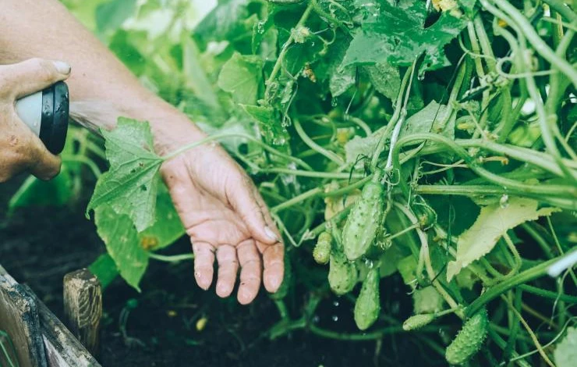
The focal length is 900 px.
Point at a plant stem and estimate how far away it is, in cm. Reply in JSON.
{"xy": [235, 134], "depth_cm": 100.9}
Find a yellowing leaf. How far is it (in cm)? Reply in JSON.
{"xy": [493, 230], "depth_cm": 87.9}
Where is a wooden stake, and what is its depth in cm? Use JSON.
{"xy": [83, 308], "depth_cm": 98.6}
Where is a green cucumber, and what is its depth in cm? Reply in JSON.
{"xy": [364, 219], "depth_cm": 84.7}
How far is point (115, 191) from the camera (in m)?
0.978
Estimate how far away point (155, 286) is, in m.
1.289
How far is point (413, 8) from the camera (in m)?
0.877
